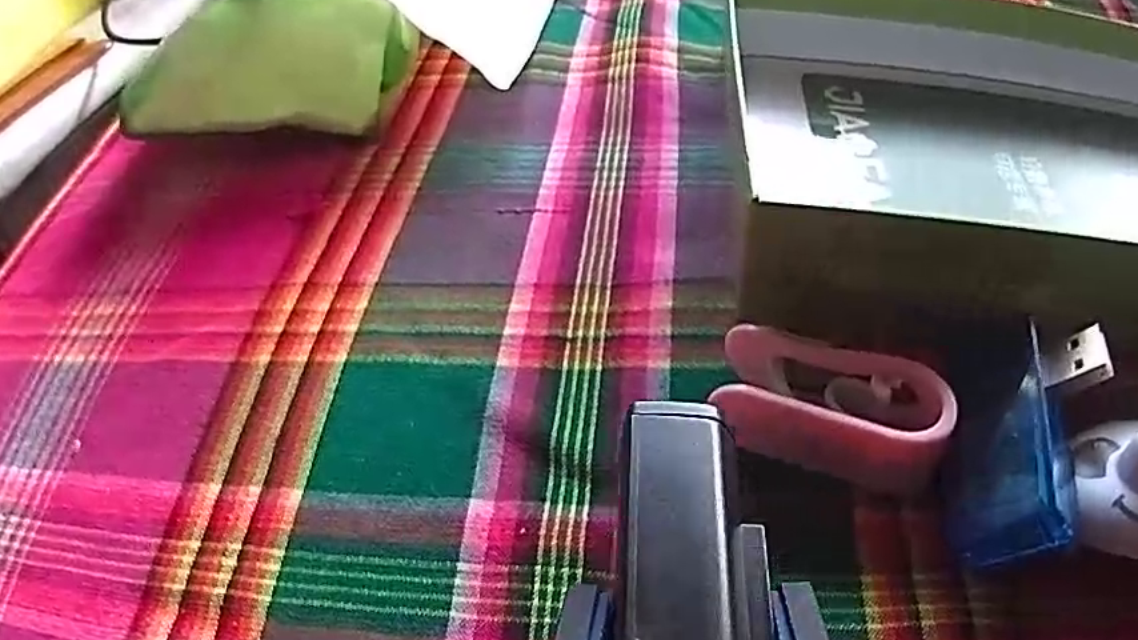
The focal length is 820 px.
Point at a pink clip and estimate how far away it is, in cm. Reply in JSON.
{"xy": [878, 422], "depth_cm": 16.1}
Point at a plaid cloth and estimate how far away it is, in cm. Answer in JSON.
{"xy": [256, 470], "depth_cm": 16.3}
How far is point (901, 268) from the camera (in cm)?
17.4
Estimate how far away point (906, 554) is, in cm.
15.5
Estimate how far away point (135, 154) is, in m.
0.248
